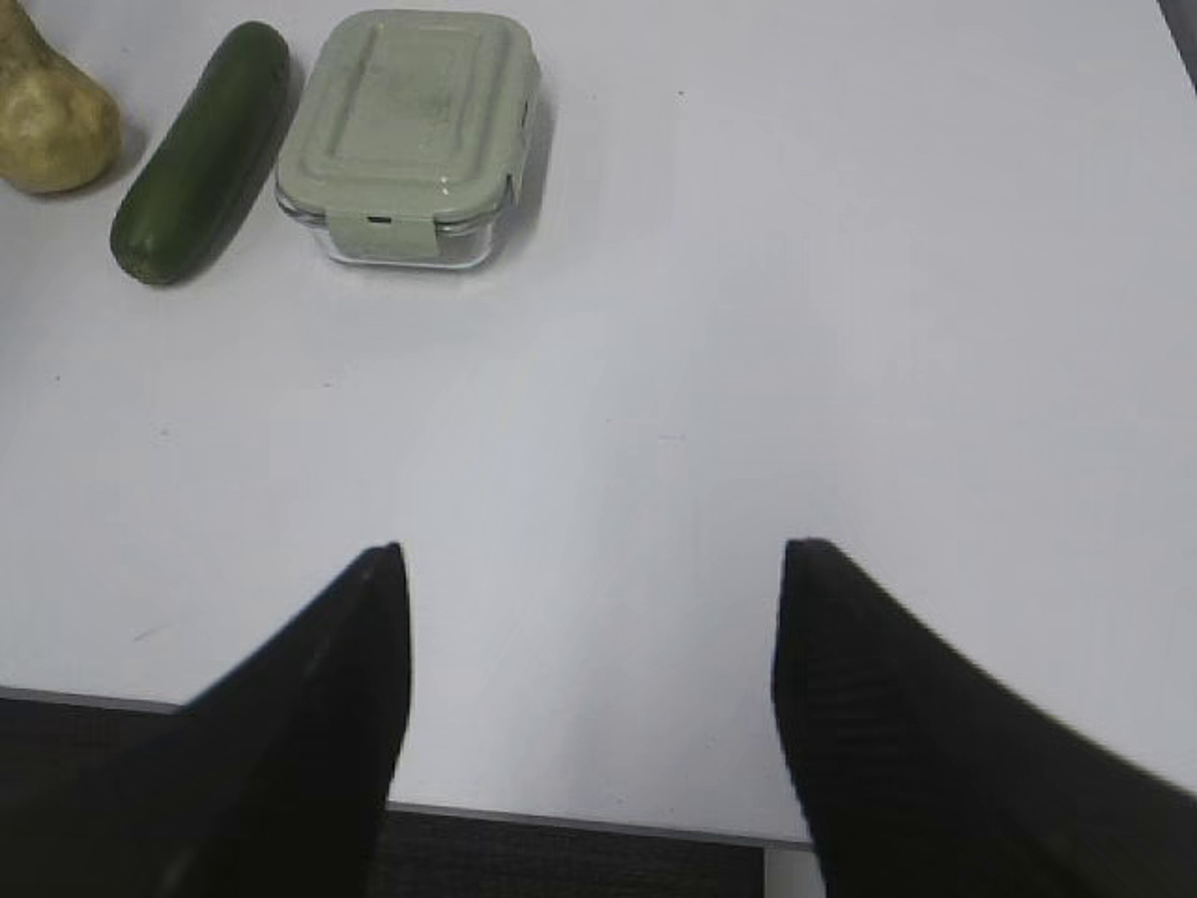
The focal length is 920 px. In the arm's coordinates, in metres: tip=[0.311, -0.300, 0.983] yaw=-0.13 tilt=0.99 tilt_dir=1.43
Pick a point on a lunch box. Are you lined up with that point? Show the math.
Lunch box: at (414, 137)
Where the gripper would land, going straight down: (577, 843)
Offset right in the picture ≈ -0.070 m
Offset up in the picture ≈ 0.269 m
Picture right, in the arm's axes = (cos(yaw), sin(yaw)) = (cos(-0.13), sin(-0.13)) = (0.992, -0.130)
Picture up, in the arm's axes = (-sin(yaw), cos(yaw)) = (0.130, 0.992)
Move = offset right × picture right + offset up × picture up = -0.070 × (0.992, -0.130) + 0.269 × (0.130, 0.992) = (-0.034, 0.276) m
Target = tip + move = (0.311, -0.300) + (-0.034, 0.276) = (0.277, -0.024) m
Length of the move = √((-0.034)² + 0.276²) = 0.278 m
Lined up (within 0.02 m)? 0.278 ≥ 0.02, so no
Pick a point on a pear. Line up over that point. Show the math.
Pear: at (47, 113)
Where the gripper would land, going straight down: (577, 843)
Offset right in the picture ≈ -0.245 m
Offset up in the picture ≈ 0.309 m
Picture right, in the arm's axes = (cos(yaw), sin(yaw)) = (cos(-0.13), sin(-0.13)) = (0.992, -0.130)
Picture up, in the arm's axes = (-sin(yaw), cos(yaw)) = (0.130, 0.992)
Move = offset right × picture right + offset up × picture up = -0.245 × (0.992, -0.130) + 0.309 × (0.130, 0.992) = (-0.203, 0.338) m
Target = tip + move = (0.311, -0.300) + (-0.203, 0.338) = (0.108, 0.038) m
Length of the move = √((-0.203)² + 0.338²) = 0.394 m
Lined up before moving (within 0.02 m)? 0.394 ≥ 0.02, so no
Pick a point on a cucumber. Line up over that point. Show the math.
Cucumber: at (202, 152)
Where the gripper would land, going straight down: (577, 843)
Offset right in the picture ≈ -0.172 m
Offset up in the picture ≈ 0.288 m
Picture right, in the arm's axes = (cos(yaw), sin(yaw)) = (cos(-0.13), sin(-0.13)) = (0.992, -0.130)
Picture up, in the arm's axes = (-sin(yaw), cos(yaw)) = (0.130, 0.992)
Move = offset right × picture right + offset up × picture up = -0.172 × (0.992, -0.130) + 0.288 × (0.130, 0.992) = (-0.133, 0.308) m
Target = tip + move = (0.311, -0.300) + (-0.133, 0.308) = (0.178, 0.008) m
Length of the move = √((-0.133)² + 0.308²) = 0.335 m
Lined up before moving (within 0.02 m)? 0.335 ≥ 0.02, so no
